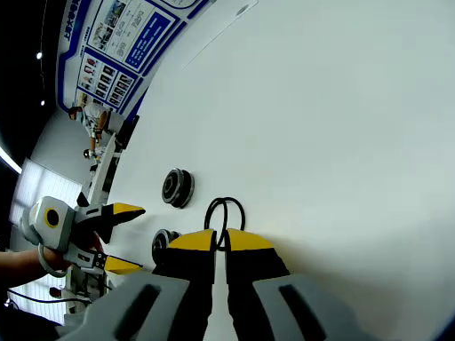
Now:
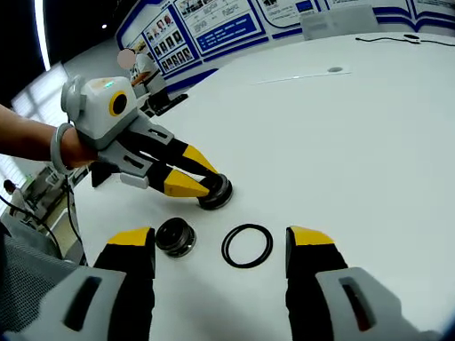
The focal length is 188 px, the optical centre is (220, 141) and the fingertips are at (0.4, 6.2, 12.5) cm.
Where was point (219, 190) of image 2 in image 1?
[176, 187]
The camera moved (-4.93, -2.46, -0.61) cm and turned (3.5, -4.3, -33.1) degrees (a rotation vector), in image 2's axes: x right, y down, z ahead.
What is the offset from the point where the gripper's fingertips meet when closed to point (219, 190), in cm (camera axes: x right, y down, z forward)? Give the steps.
Same point in image 1: (176, 187)
Lens distortion: small
With the camera's turn undone = (176, 187) rotated by (-3.5, 4.3, 33.1) degrees = (169, 170)
Parallax in x = 169 − 219 = -50 px
Pixels from centre = 169 − 220 = -51 px
Depth = (focal length × move right − pixels from centre × move ahead) / parallax = (188 × (-4.93) − (-51) × (-0.61)) / (-50) = (-926.84 − 31.11) / (-50) = -957.95 / (-50) = 19.2 cm
Right of the camera ≈ -0.1 cm
Down from the camera ≈ 5.2 cm
Offset = (right, down, depth) − fingertips = (-0.1, 5.2, 19.2) − (0.4, 6.2, 12.5) = (-0.5, -1.0, 6.7) cm
If I closed now, would that point be between the fingertips? no
